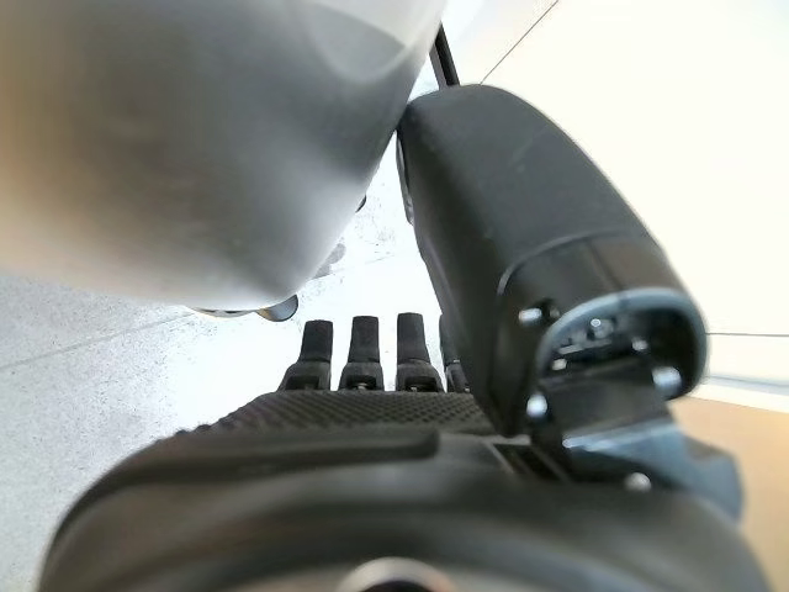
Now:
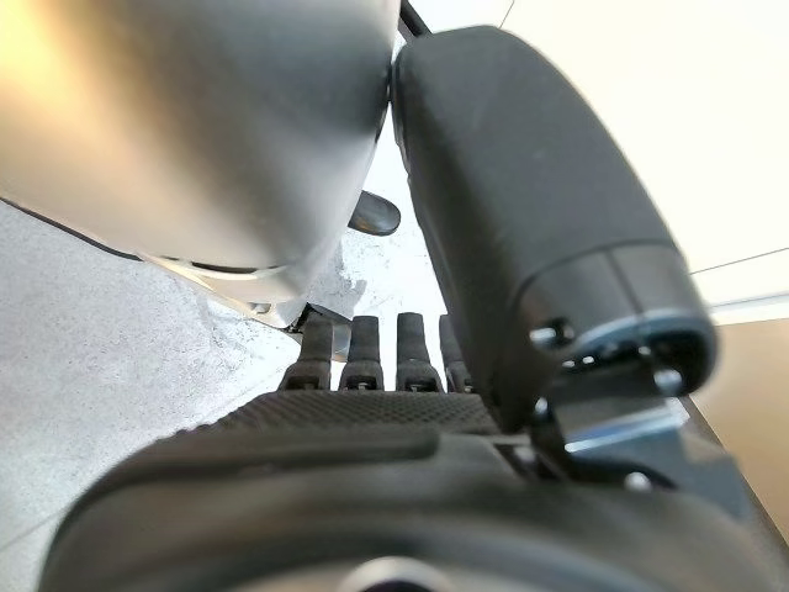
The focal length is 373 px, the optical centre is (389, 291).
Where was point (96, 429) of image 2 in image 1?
[0, 315]
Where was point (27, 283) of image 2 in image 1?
out of view
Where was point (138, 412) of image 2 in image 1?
[48, 311]
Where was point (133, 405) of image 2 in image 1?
[45, 302]
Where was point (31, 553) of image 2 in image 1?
out of view
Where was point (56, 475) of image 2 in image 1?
out of view
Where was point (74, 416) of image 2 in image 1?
out of view
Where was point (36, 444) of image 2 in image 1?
out of view
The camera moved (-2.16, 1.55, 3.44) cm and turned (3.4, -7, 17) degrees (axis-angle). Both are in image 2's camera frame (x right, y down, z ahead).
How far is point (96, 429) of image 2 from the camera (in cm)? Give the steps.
In image 1: (0, 315)
Lens distortion: small
With the camera's turn undone = (0, 315) rotated by (-3.4, 7, -17) degrees = (104, 430)
Disparity in x = 104 - 96 = 8 px, too small to triangulate
Depth ≈ 50.9 cm
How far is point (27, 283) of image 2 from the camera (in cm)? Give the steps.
In image 1: out of view, so can't triangulate
Depth ≈ 52.7 cm
